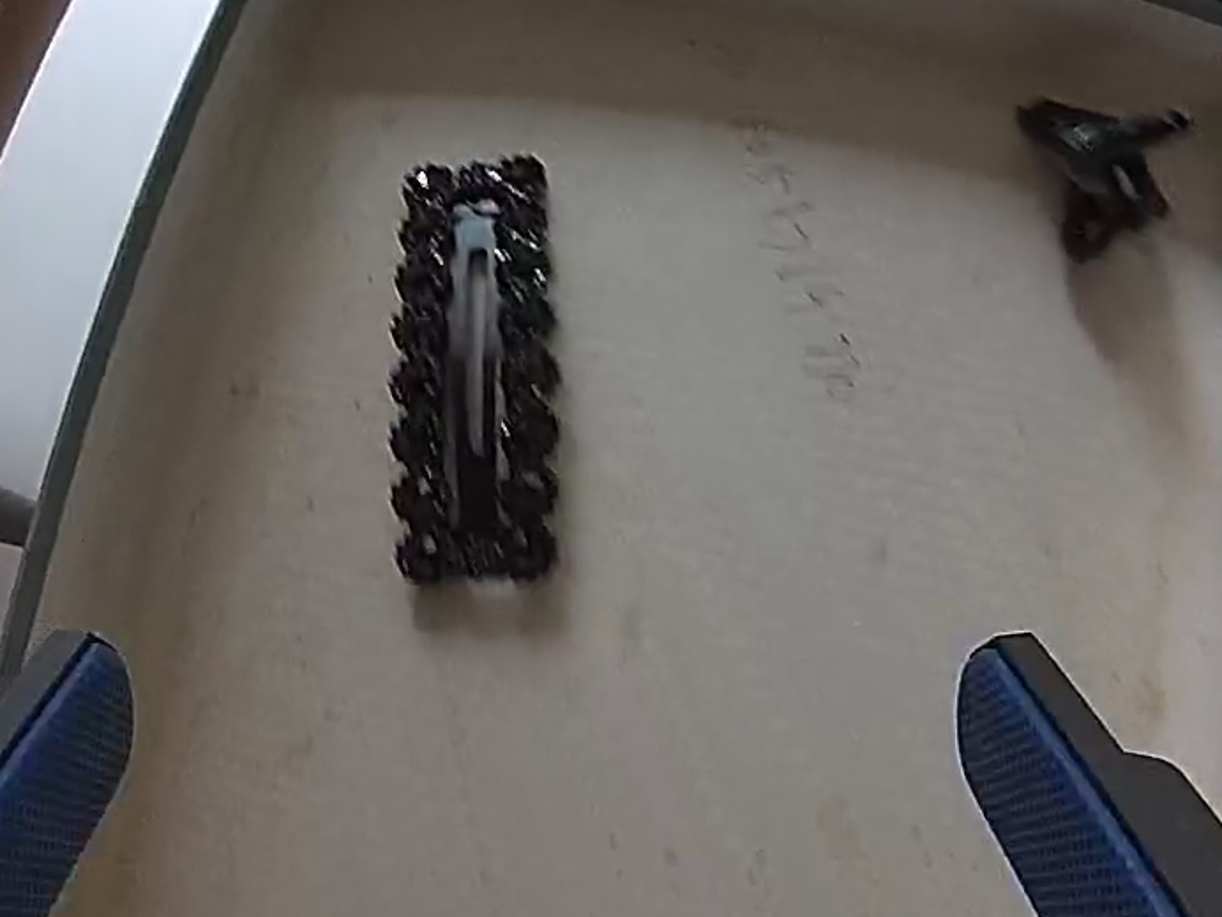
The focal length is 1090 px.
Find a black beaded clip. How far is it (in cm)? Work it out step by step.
Pixel: (475, 437)
Endpoints: (469, 165), (476, 579)
Apparent size = √((476 − 469)² + (579 − 165)²) = 414 px
Physical size ≈ 7.7 cm
Depth = focal length × physical size / apparent size = 1090 × 7.7 / 414 = 20.3 cm
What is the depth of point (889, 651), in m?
0.178
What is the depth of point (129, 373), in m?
0.182
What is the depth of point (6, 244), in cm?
86.2
